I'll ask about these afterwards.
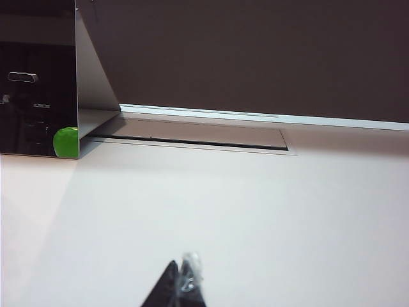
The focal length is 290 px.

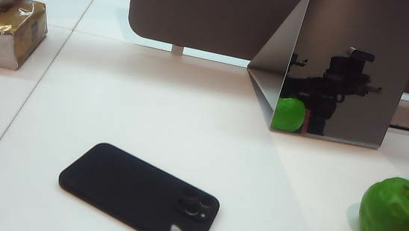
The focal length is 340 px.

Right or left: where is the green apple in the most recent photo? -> Right
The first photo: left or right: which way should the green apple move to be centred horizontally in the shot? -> Right
